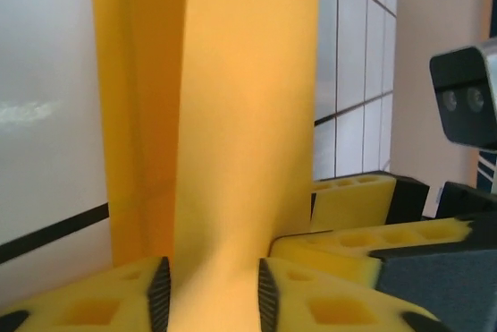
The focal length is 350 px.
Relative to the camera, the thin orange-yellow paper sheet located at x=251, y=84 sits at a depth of 110 mm.
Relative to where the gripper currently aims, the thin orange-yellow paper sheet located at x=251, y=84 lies 11 mm right and 40 mm up.
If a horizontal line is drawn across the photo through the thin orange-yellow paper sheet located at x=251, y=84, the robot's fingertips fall below it.
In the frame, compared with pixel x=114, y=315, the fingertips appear higher.
